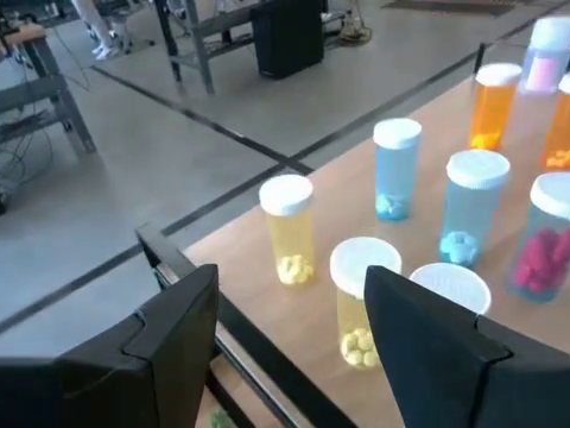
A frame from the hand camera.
The yellow bottle near (287, 228) sits 19.9 cm from the camera.
The yellow bottle near (287, 228) is roughly 2.3 cm across.
